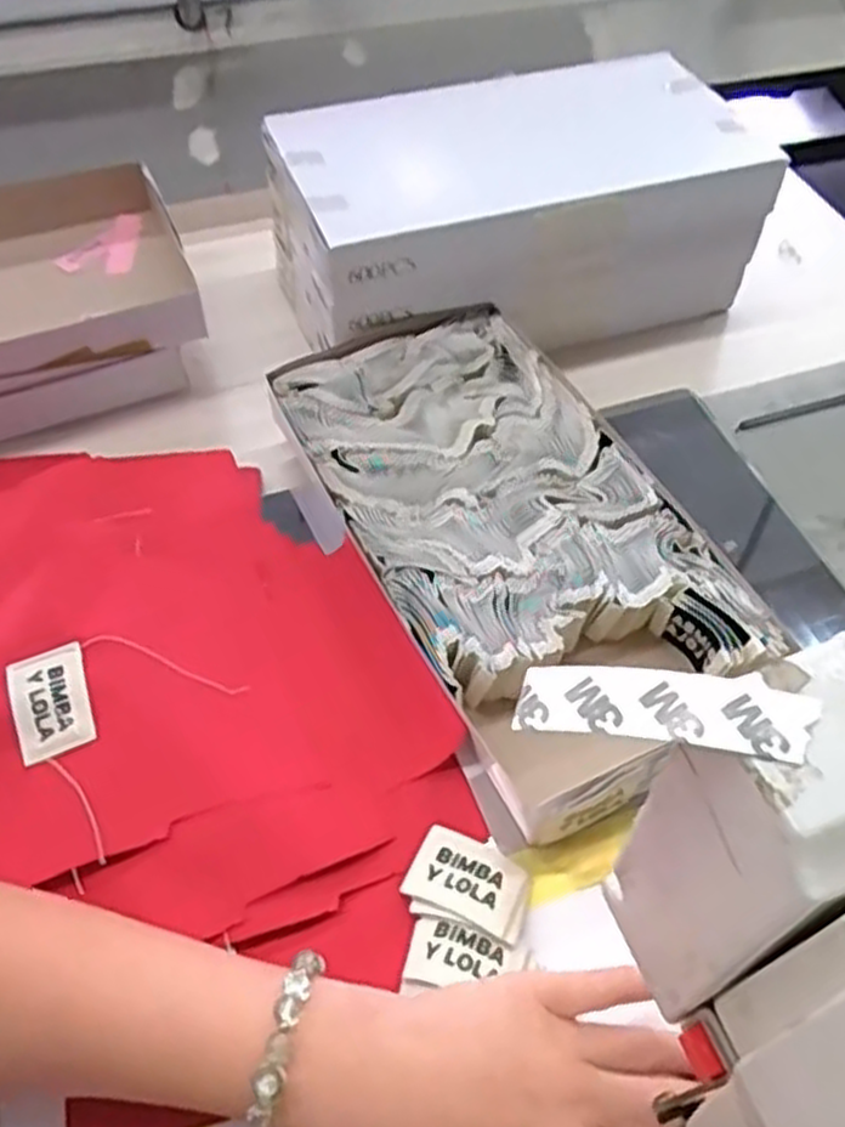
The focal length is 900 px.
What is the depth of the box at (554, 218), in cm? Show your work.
Edge pixels: (277, 254), (785, 171)
True size: about 35.7 cm
Apparent size = sqrt((785 - 277)^2 + (254 - 171)^2) = 515 px
Depth = focal length * true size / apparent size = 900 * 35.7 / 515 = 62.4 cm
